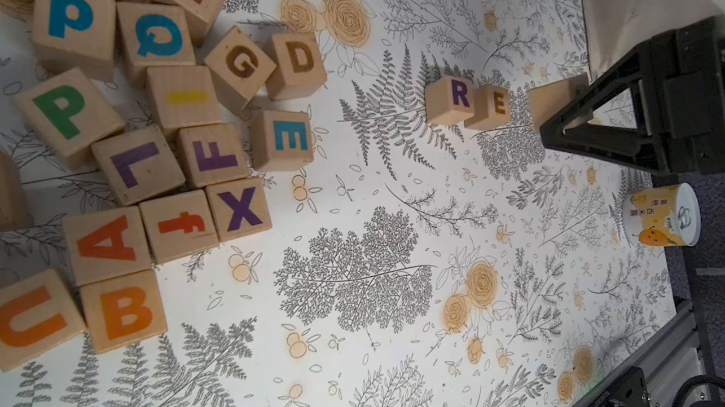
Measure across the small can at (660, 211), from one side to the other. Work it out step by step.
Real span ≈ 7.0 cm
Opposite edges: (657, 188), (665, 246)
Span in the image = sqrt((665 - 657)^2 + (246 - 188)^2) = 59 px
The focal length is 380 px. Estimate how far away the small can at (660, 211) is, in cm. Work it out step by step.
Depth = focal length * real span / span in the image = 380 * 7.0 / 59 = 45.1 cm
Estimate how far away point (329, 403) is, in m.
0.258
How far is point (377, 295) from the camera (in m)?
0.287
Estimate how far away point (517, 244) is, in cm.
38.3
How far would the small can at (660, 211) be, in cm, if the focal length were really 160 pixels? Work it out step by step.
Depth = focal length * real span / span in the image = 160 * 7.0 / 59 = 19.0 cm
